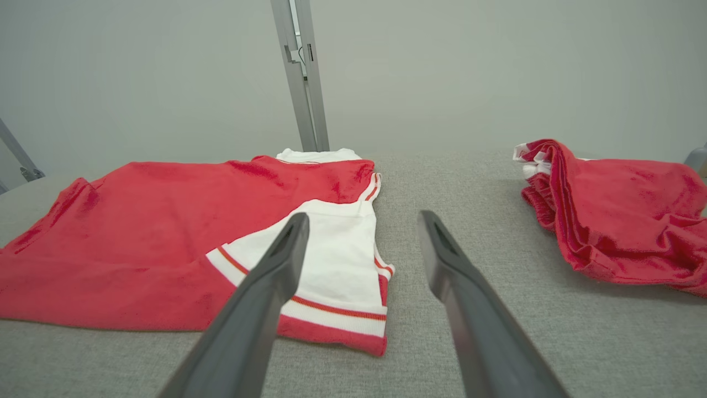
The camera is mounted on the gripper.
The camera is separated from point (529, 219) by 26.5 cm.
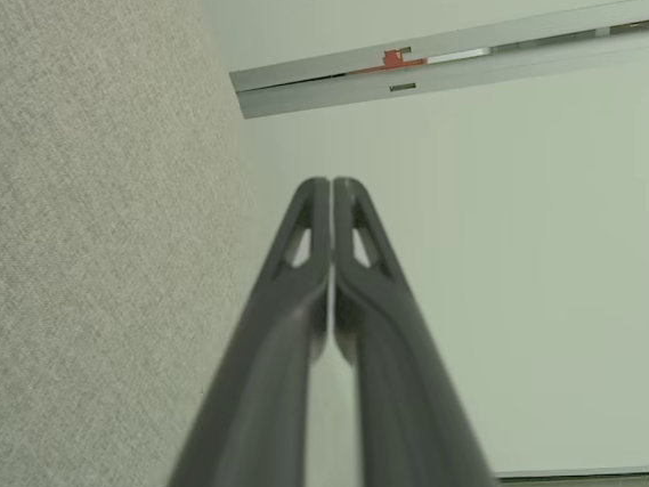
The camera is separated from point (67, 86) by 22.3 cm.
